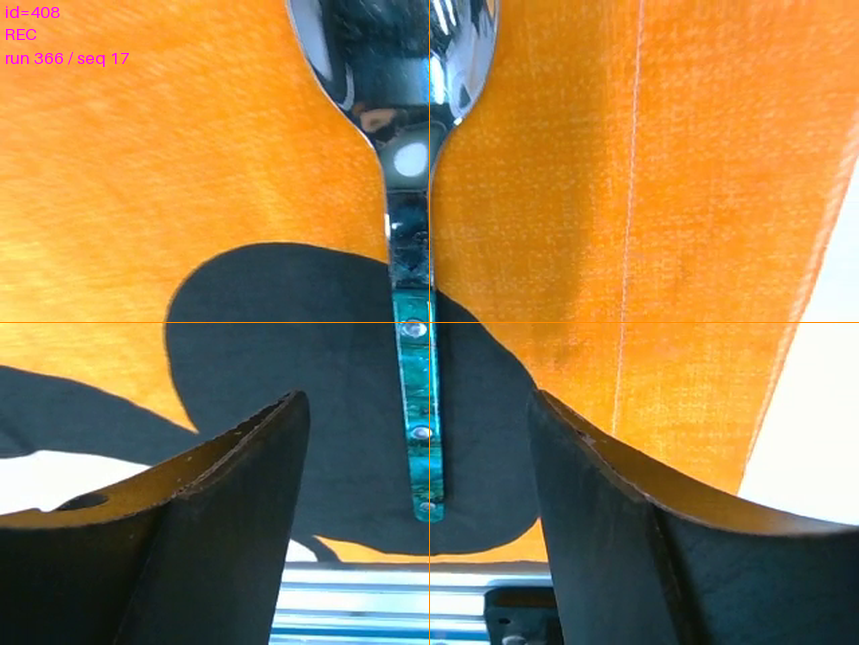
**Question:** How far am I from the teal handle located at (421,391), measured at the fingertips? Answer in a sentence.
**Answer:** It measures 19 mm.

